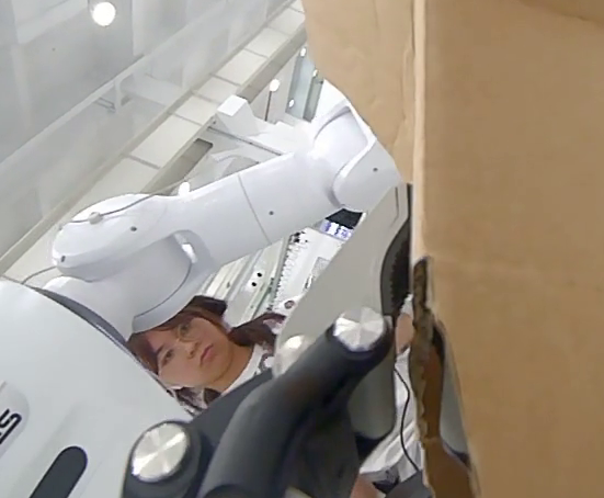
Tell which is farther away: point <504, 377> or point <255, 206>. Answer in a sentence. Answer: In terms of distance to the camera, between point <504, 377> and point <255, 206> the larger belongs to point <255, 206>.
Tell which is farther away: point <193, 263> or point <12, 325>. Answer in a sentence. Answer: In terms of distance to the camera, between point <193, 263> and point <12, 325> the larger belongs to point <193, 263>.
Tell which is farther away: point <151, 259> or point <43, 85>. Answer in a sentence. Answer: In terms of distance to the camera, between point <151, 259> and point <43, 85> the larger belongs to point <43, 85>.
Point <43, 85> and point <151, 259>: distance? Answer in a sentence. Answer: A straight line from point <43, 85> to point <151, 259> would be 508.4 cm long.
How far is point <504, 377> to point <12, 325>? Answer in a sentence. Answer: The distance separating point <504, 377> and point <12, 325> is roughly 48.7 cm.
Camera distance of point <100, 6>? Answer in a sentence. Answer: The camera sees point <100, 6> at a depth of 503.2 cm.
